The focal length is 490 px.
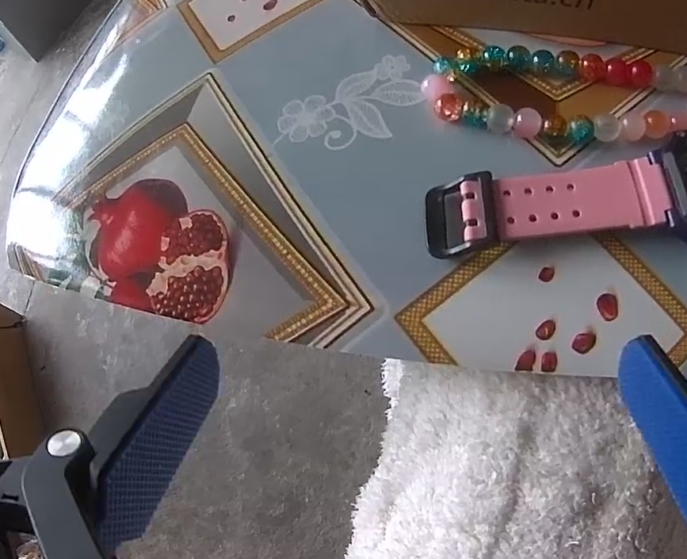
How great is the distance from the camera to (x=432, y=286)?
0.156 meters

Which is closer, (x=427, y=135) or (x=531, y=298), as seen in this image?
(x=531, y=298)

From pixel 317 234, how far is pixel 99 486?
4.64 inches

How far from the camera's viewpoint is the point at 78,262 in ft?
0.657

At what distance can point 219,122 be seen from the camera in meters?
0.205

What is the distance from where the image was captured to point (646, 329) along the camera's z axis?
0.431 feet

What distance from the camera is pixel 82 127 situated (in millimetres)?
233

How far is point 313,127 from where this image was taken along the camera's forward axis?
0.624 feet

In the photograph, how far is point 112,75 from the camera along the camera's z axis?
242mm

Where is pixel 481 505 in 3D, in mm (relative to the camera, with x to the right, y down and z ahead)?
(38, 69, 131)

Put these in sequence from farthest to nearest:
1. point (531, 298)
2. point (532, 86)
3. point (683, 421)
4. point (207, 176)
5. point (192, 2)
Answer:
point (192, 2) → point (207, 176) → point (532, 86) → point (531, 298) → point (683, 421)

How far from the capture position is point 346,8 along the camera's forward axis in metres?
0.212

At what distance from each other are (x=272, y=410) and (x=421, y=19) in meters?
0.607

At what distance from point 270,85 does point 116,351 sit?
0.746 metres

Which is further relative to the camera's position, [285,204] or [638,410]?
[285,204]

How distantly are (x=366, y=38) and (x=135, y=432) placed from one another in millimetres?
186

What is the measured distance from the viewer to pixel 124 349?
80.6 cm

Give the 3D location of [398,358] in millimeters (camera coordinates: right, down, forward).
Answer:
(17, 25, 152)

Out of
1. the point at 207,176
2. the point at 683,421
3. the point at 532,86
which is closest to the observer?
the point at 683,421

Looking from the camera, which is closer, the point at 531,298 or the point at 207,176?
the point at 531,298

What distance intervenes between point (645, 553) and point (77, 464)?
15.3 cm

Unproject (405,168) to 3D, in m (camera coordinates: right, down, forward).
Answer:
(0.022, -0.040, 0.174)

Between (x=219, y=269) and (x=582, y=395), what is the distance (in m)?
0.132
